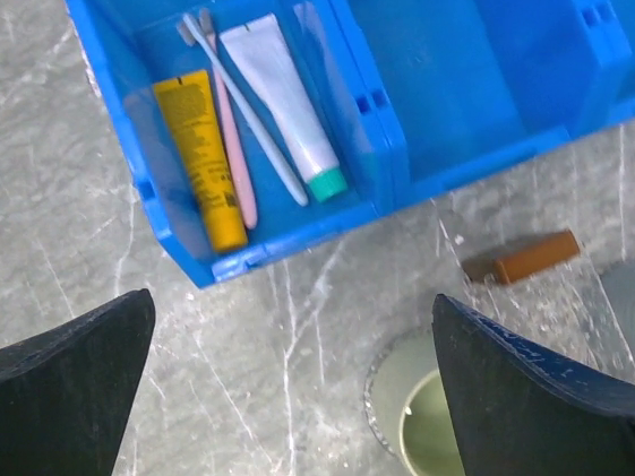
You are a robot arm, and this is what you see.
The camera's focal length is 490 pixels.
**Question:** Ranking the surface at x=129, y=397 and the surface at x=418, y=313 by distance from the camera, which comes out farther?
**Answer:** The surface at x=418, y=313.

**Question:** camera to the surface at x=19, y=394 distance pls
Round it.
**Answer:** 8 cm.

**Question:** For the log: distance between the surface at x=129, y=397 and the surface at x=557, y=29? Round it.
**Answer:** 34 cm.

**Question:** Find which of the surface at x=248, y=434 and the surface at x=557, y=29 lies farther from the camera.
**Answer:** The surface at x=248, y=434.

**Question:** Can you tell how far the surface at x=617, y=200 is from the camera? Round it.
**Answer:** 41 cm.

